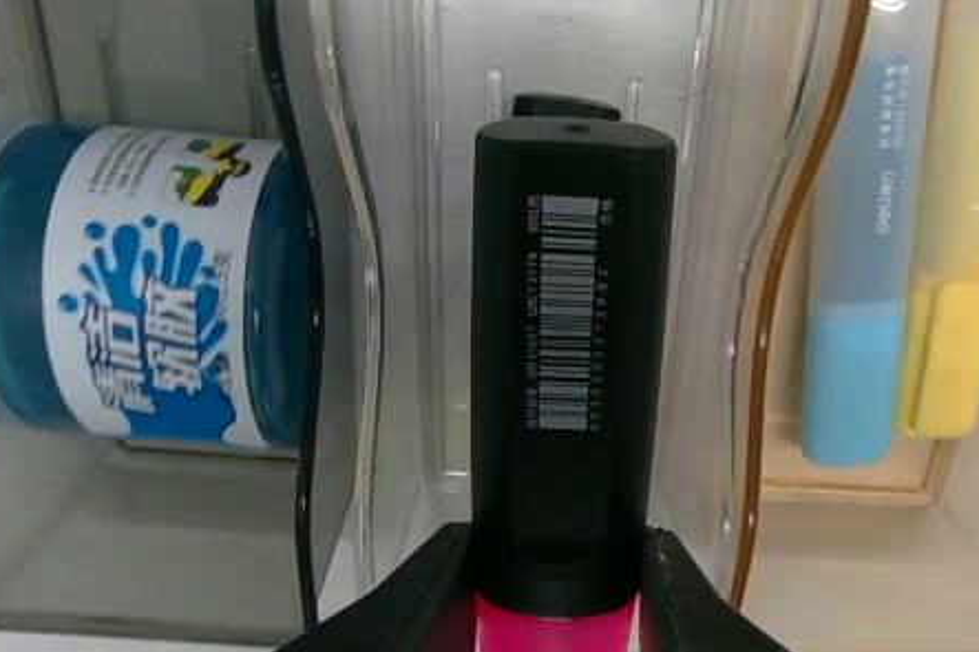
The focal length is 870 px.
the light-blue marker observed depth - 196 mm
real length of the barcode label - 34 mm
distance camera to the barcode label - 122 mm
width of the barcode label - 10 mm
